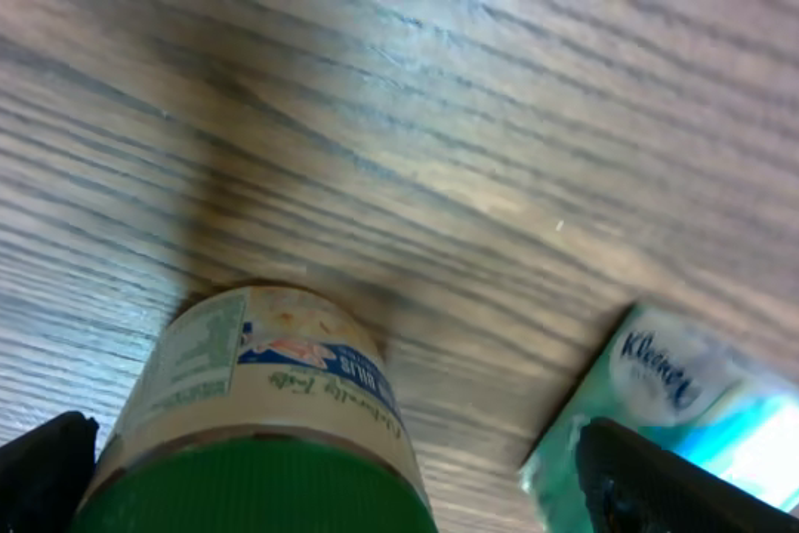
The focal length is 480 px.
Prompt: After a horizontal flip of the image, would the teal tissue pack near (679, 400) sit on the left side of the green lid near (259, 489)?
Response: yes

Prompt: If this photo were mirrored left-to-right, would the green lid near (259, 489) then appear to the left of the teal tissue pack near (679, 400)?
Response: no

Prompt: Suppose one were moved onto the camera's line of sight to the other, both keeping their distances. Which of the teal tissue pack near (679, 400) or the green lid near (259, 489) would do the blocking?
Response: the green lid

